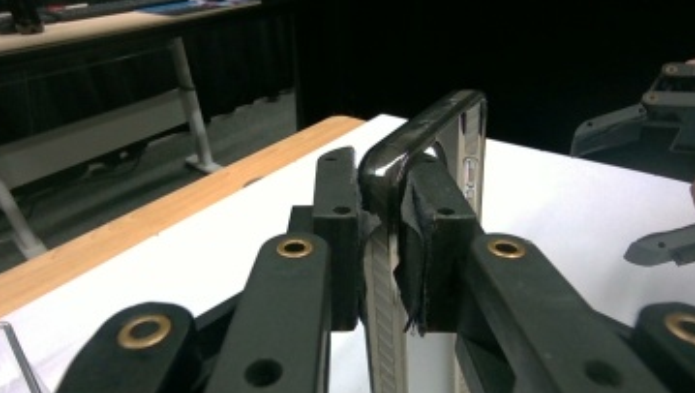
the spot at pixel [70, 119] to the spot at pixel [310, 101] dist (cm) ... 104.7
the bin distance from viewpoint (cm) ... not in frame
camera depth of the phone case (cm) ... 9.4
